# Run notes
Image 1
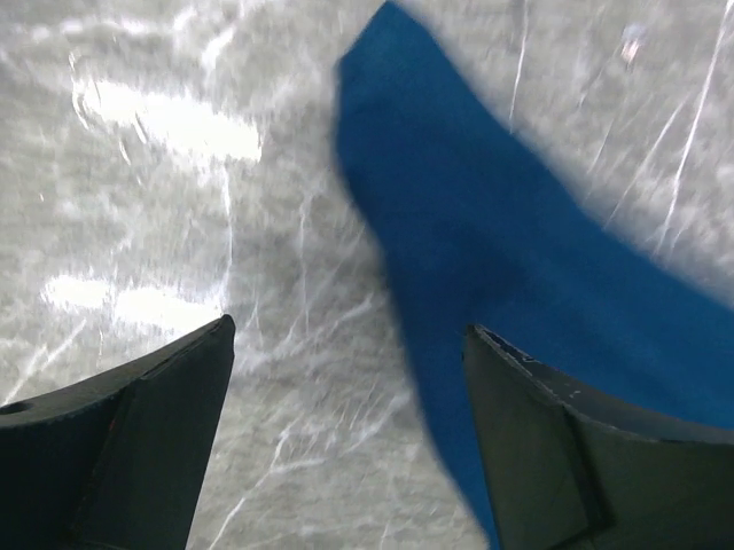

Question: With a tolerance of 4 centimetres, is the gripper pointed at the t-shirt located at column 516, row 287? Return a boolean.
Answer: false

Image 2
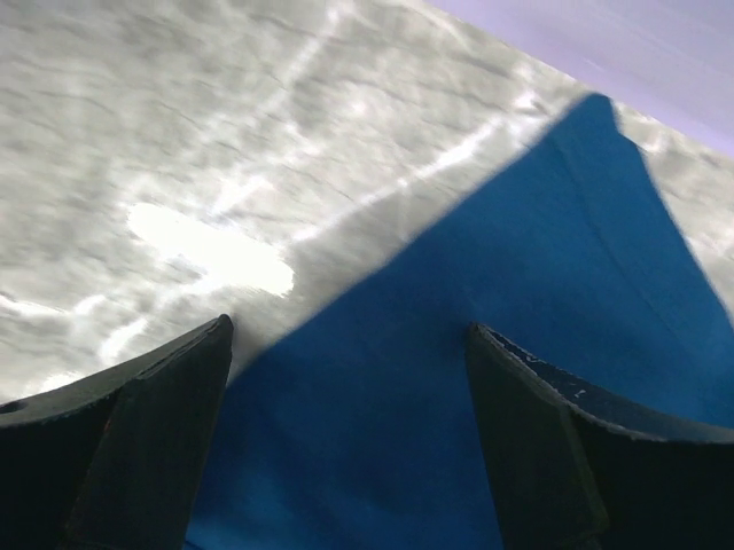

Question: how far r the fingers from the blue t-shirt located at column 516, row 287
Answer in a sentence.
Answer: It's 6.3 centimetres.

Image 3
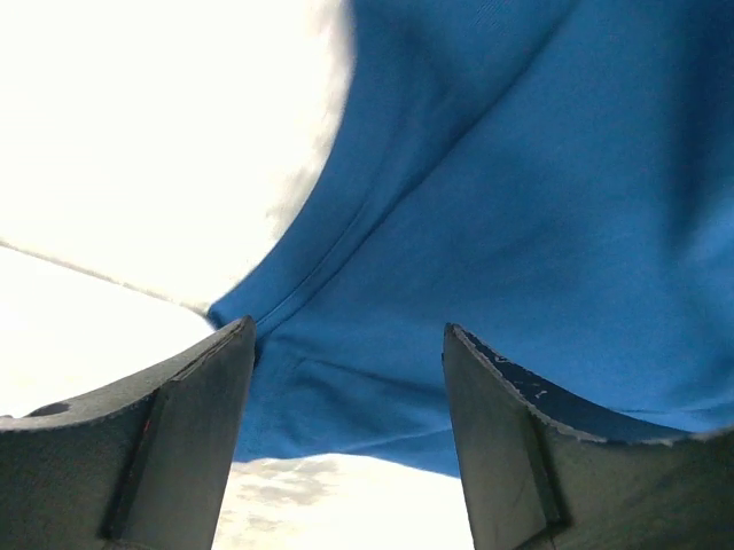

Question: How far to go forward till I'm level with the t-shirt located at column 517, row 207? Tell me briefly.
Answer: The t-shirt located at column 517, row 207: 3.9 centimetres.

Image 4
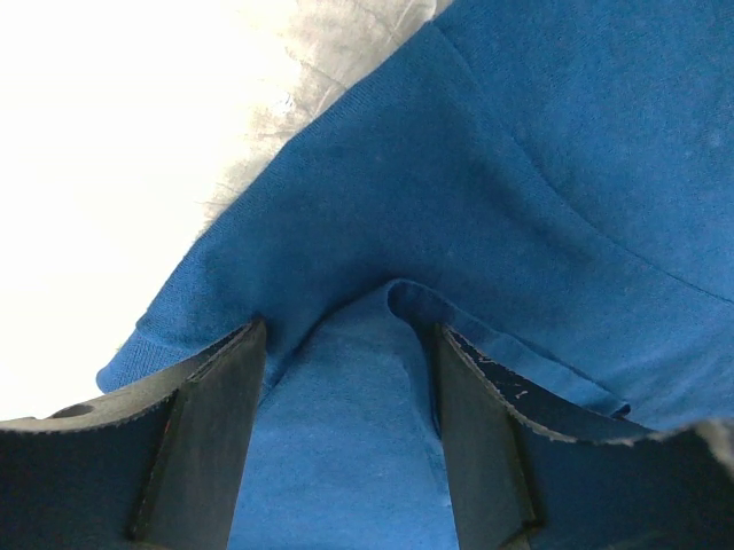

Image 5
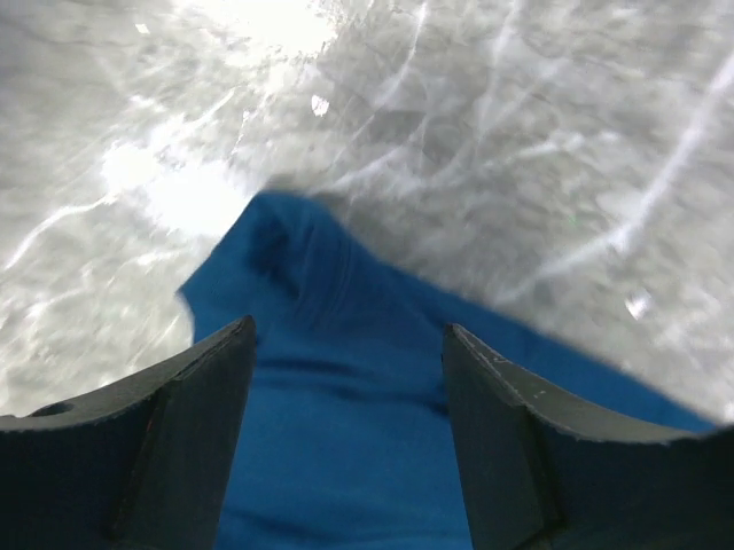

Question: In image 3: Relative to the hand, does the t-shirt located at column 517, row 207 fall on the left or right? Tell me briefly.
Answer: Going by the photo, right.

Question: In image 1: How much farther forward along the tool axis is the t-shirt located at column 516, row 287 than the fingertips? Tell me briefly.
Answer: Roughly 6.2 centimetres.

